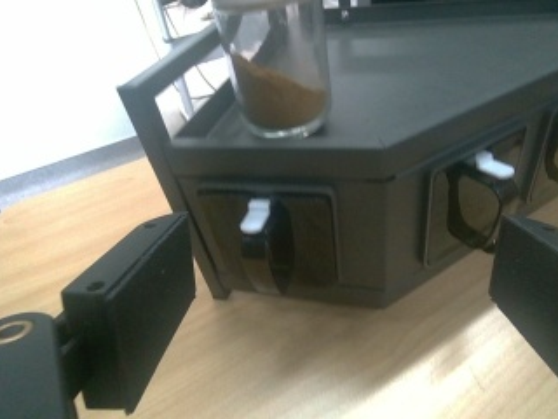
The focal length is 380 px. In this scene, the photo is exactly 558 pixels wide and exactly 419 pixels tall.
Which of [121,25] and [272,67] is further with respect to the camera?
[121,25]

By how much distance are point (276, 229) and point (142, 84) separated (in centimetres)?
9.0

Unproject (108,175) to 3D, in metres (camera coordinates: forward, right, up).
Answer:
(0.497, -0.214, 0.043)

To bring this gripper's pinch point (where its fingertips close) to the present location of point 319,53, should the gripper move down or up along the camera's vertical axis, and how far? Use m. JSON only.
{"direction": "up", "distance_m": 0.088}

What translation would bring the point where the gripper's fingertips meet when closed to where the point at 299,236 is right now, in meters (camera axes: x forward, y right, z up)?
(0.078, -0.009, -0.006)

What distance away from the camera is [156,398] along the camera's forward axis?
0.203 meters

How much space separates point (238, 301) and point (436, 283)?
126 millimetres

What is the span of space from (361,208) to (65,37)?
1.749m

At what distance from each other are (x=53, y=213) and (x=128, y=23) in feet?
5.486

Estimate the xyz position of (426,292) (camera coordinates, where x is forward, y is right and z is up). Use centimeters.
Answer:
(22.5, 9.0, -5.1)

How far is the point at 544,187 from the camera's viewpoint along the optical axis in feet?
0.822

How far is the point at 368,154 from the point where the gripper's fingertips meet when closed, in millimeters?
60

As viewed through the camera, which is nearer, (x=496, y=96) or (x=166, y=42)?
(x=496, y=96)

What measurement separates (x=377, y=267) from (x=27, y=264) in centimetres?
35.6

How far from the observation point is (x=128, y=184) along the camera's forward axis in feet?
1.554

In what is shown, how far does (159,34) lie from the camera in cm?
197.3

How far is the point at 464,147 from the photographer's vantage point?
18.3 centimetres

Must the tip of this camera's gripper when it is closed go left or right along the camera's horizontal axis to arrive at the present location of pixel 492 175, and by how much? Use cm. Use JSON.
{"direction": "right", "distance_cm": 8.7}

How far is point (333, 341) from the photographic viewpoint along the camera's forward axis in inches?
8.29

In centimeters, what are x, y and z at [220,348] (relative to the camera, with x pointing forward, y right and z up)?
(22.0, -3.3, -7.9)

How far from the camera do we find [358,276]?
198 millimetres

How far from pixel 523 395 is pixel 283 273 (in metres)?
0.130

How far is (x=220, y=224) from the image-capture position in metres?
0.205

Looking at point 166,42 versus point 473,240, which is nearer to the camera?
point 473,240

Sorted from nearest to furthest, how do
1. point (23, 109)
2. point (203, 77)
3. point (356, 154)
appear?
point (356, 154) → point (23, 109) → point (203, 77)

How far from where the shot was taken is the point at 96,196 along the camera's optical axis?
0.464m

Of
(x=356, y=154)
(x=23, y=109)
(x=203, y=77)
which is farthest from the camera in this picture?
(x=203, y=77)
